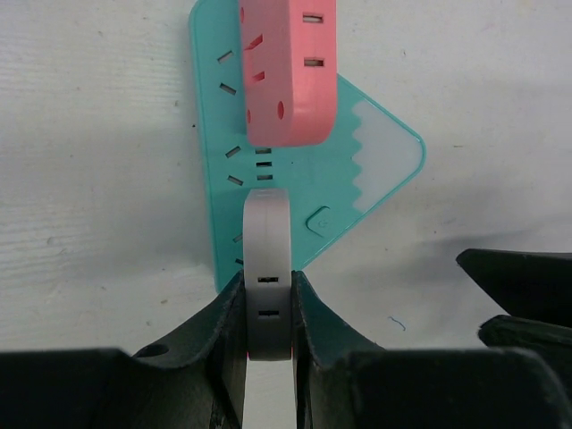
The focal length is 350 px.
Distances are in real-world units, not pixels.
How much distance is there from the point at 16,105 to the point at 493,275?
283 millimetres

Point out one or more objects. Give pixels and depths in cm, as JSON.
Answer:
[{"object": "white plug", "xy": [266, 259], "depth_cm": 11.9}, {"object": "pink plug", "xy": [288, 71], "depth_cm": 10.9}]

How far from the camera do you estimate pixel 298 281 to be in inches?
4.96

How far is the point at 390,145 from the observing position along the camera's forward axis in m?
0.18

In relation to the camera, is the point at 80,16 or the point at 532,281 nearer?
the point at 80,16

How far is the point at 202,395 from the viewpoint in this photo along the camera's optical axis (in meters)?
0.06

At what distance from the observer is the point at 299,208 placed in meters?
0.17

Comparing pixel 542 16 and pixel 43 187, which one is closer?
pixel 43 187

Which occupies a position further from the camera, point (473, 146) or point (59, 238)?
point (473, 146)

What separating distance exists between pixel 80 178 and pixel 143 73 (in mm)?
60

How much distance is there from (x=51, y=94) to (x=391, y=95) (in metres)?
0.19

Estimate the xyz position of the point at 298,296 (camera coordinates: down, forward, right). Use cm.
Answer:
(2.5, 11.1, 0.2)

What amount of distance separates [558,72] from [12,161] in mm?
377

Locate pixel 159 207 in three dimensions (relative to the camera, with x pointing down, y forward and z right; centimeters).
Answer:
(-0.5, 18.8, -7.2)

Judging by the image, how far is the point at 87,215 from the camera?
0.577 ft

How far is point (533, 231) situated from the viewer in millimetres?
317

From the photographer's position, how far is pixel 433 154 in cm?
25.0

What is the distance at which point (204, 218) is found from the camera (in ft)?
0.65
